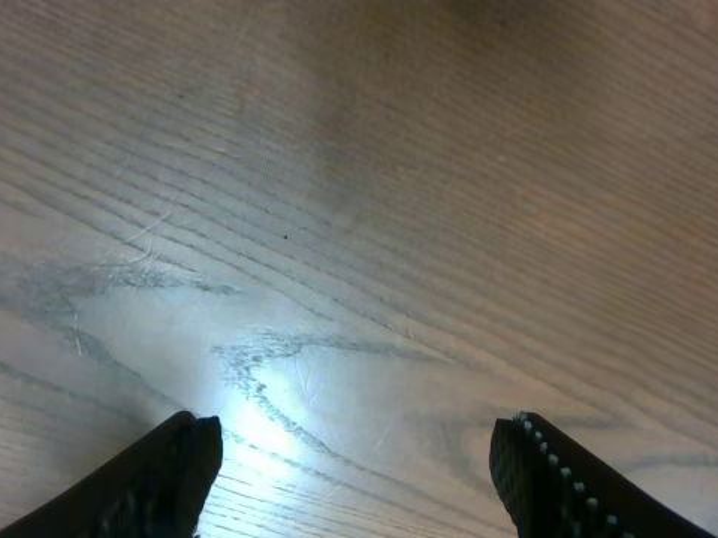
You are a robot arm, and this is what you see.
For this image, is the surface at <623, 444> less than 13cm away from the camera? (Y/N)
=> N.
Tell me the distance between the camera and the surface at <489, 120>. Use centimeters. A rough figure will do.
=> 21
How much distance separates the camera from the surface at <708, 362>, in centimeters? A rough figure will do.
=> 26
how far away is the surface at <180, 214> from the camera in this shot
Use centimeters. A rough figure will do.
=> 21
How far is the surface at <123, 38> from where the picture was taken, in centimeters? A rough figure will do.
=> 19
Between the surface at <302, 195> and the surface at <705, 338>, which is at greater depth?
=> surface at <705, 338>
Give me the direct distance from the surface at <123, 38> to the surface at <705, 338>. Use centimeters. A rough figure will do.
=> 31
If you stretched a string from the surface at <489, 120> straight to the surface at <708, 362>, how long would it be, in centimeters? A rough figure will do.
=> 18
